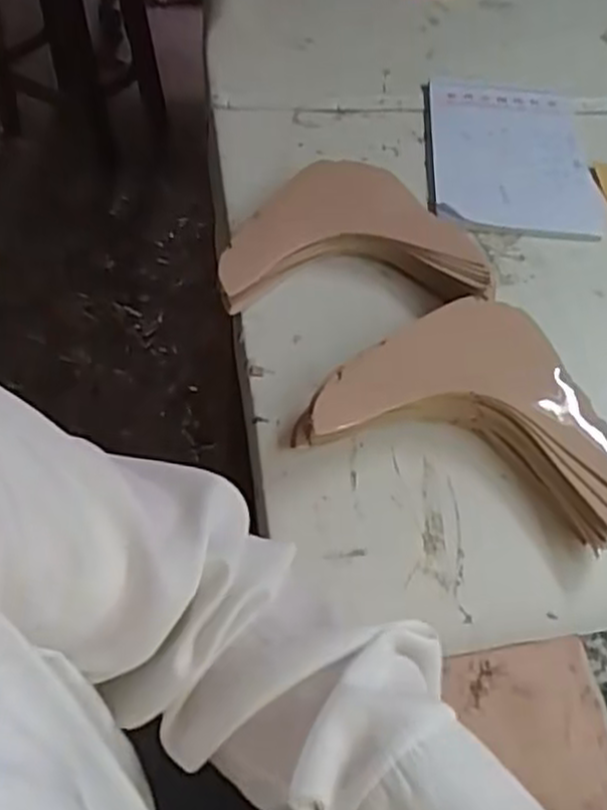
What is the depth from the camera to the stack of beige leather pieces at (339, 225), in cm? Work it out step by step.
Edges: (218, 276), (488, 259)
Physical size across the view ≈ 20.9 cm
Apparent size = √((488 - 218)² + (276 - 259)²) = 271 px
Focal length ≈ 800 px
Depth = focal length × physical size / apparent size = 800 × 20.9 / 271 = 61.7 cm
